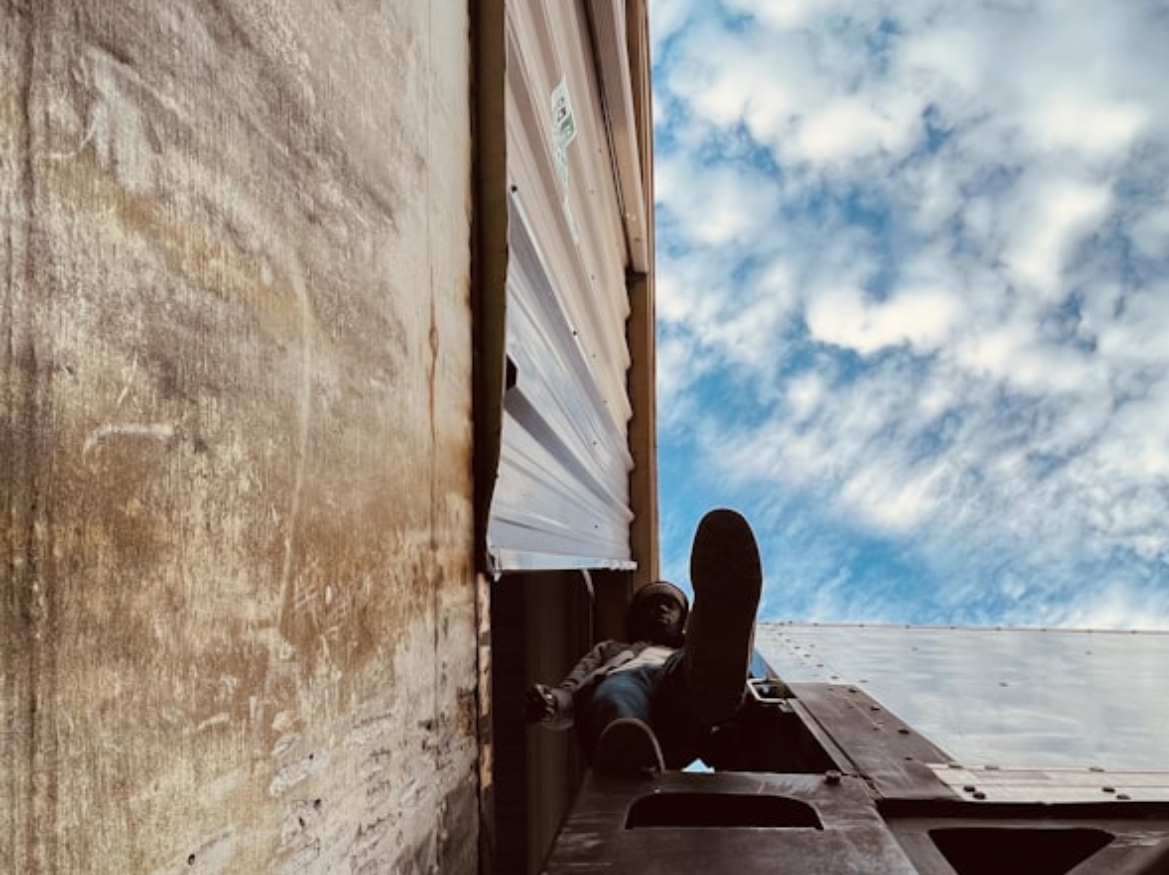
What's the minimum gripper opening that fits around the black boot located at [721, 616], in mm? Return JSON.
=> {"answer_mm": 91}
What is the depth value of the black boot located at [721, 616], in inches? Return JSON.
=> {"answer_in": 49.0}
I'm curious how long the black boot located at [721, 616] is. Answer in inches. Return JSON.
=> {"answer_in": 11.4}
